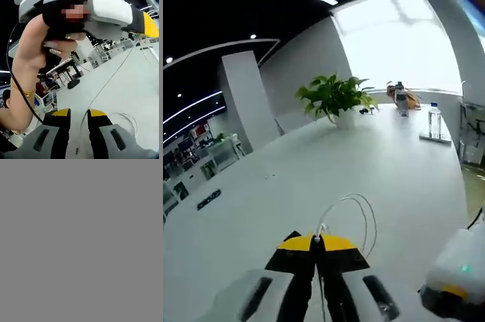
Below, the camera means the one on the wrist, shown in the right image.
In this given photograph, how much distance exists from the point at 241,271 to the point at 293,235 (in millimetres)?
137

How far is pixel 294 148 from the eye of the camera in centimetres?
73.5

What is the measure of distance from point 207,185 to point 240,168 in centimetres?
25.6

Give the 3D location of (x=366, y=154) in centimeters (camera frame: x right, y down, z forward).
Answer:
(14.8, -2.3, 47.8)

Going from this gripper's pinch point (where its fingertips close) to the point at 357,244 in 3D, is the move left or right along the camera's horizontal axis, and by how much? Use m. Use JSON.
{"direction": "right", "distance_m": 0.070}

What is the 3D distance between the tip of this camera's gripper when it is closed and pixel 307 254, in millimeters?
46

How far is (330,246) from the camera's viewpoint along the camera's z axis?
8.4cm

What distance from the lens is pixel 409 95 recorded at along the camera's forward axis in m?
1.060

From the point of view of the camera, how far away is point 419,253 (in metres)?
0.150

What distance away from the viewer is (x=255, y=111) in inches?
92.52

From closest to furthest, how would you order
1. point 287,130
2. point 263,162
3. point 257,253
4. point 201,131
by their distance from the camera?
point 257,253, point 263,162, point 287,130, point 201,131

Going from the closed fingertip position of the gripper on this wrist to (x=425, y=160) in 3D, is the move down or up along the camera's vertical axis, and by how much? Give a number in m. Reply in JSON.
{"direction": "up", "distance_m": 0.067}

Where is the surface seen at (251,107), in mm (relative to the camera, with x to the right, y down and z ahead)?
(-1338, -1024, 2271)

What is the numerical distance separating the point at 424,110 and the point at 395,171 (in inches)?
38.15

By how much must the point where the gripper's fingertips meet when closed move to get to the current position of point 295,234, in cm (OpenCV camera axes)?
(-4.3, 8.7, 12.7)

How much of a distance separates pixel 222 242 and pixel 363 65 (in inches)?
97.66

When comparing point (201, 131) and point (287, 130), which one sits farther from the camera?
point (201, 131)

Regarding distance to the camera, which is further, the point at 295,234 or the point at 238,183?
the point at 238,183

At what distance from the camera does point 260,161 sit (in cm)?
69.4

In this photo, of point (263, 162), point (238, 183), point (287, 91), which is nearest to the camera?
point (238, 183)

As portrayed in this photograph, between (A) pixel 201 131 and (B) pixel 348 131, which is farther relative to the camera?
(A) pixel 201 131

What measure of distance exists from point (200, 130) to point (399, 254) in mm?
5946

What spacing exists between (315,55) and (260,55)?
1.615 meters

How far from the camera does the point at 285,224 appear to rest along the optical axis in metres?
0.282

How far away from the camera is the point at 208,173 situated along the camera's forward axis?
168.2 cm

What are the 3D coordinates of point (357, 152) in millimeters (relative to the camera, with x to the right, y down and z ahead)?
(122, -34, 513)

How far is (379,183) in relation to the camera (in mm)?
329
